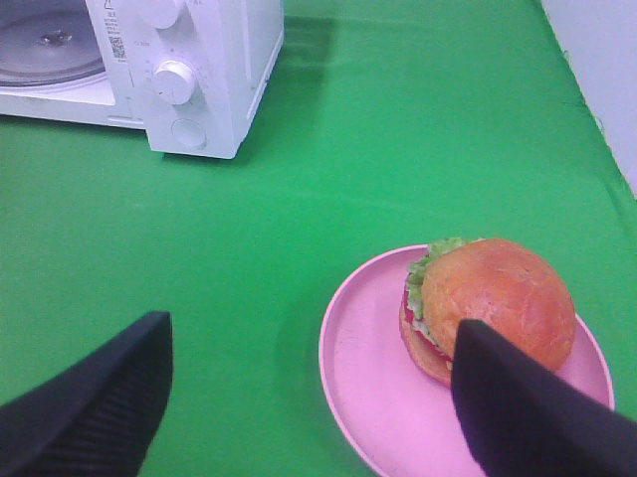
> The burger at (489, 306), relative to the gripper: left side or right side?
Right
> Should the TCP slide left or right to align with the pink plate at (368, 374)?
Right
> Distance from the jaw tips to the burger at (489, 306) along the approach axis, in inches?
6.4 in
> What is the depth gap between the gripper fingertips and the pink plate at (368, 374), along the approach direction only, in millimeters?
201 mm
